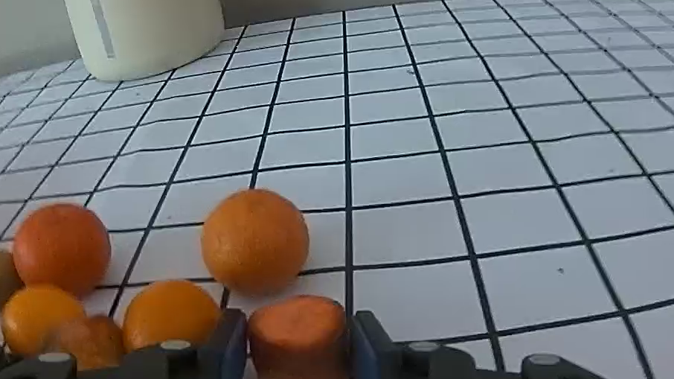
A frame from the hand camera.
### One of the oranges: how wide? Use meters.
0.039 meters

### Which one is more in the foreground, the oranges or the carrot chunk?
the carrot chunk

